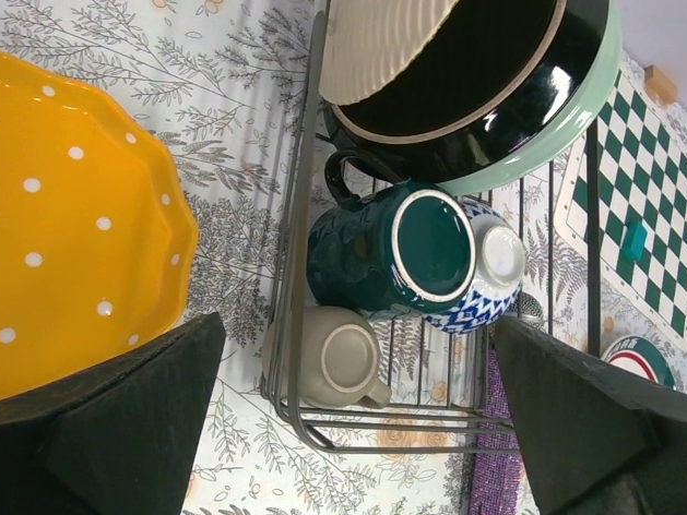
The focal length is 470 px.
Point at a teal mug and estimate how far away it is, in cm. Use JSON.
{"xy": [392, 240], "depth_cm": 26.6}
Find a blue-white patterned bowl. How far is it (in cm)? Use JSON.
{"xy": [493, 291], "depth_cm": 36.3}
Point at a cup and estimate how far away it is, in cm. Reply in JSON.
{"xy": [341, 382], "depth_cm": 27.2}
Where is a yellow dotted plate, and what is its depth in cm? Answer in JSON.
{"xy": [45, 224], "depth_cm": 26.1}
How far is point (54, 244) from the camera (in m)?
0.263
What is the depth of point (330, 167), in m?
0.329
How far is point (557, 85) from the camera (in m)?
0.261
